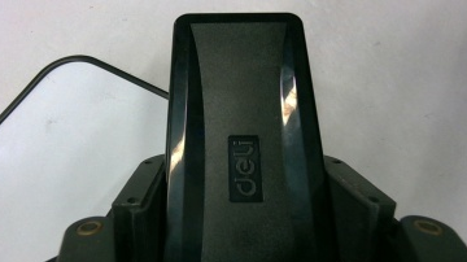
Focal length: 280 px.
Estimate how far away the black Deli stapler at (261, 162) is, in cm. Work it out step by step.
Real size ≈ 4.4 cm
Endpoints: (167, 162), (322, 162)
Apparent size = 322 − 167 = 155 px
Distance = focal length × real size / apparent size = 280 × 4.4 / 155 = 7.9 cm
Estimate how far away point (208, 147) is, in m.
0.082
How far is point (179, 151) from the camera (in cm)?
8.1
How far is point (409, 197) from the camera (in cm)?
11.4
